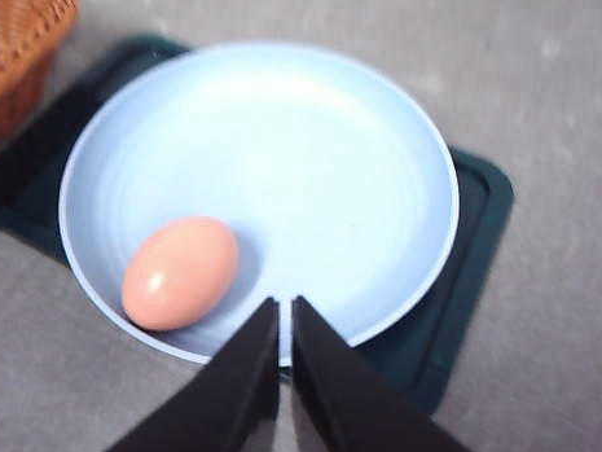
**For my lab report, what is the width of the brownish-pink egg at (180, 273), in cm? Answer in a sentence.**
Side to side, the width of the brownish-pink egg at (180, 273) is about 5.9 centimeters.

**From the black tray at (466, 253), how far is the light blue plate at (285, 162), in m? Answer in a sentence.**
The direct distance between the black tray at (466, 253) and the light blue plate at (285, 162) works out to 0.108 meters.

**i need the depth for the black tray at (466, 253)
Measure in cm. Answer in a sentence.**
The black tray at (466, 253) lies at roughly 29.9 centimeters from the camera.

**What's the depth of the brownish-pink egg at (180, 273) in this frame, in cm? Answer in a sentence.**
Measured from the camera, the brownish-pink egg at (180, 273) is 25.1 centimeters away.

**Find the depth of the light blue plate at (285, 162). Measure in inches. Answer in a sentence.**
The light blue plate at (285, 162) has a depth from the camera of 13.1 inches.

